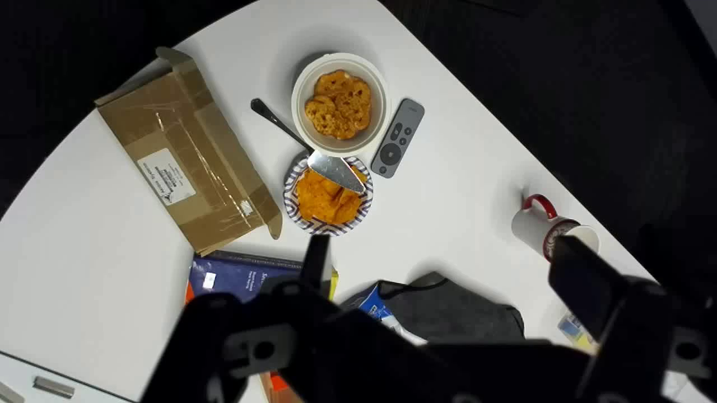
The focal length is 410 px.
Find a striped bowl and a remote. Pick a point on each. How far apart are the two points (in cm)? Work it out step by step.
Striped bowl: at (315, 225), depth ≈ 70.9 cm
Remote: at (409, 113), depth ≈ 70.9 cm
Difference in the image plane ≈ 25.3 cm
Depth difference = 70.9 - 70.9 = 0.0 cm
Distance = √(difference in the image plane² + depth difference²) = √(25.3² + 0.0²) = 25.3 cm
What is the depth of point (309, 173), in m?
0.687
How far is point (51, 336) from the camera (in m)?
0.664
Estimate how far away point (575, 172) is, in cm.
170.9
